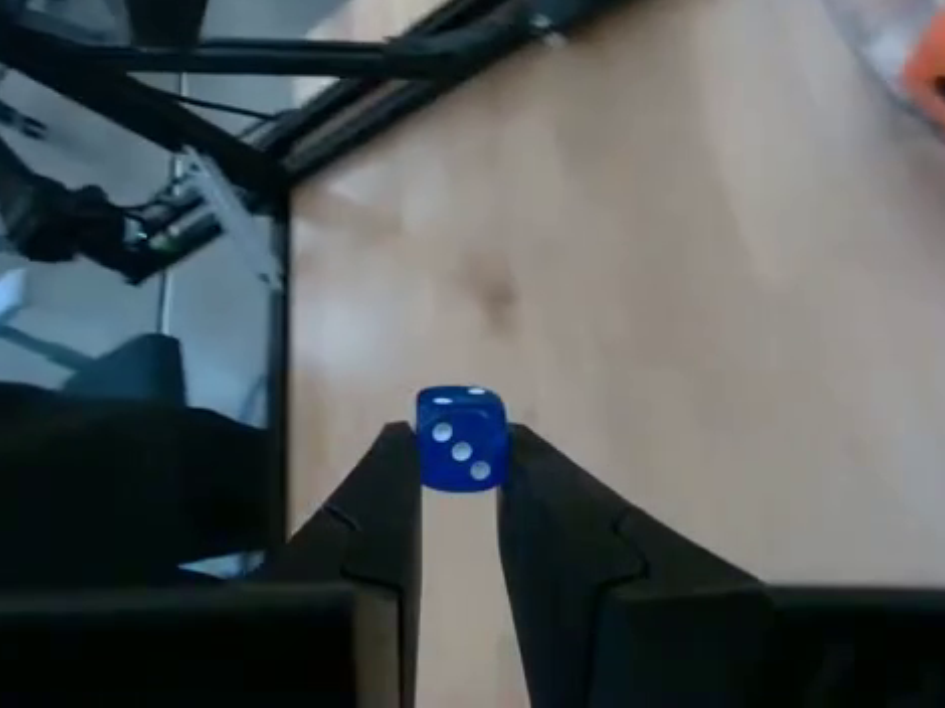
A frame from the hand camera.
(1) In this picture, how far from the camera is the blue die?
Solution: 10 centimeters.
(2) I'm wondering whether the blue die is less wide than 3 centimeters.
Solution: Yes.
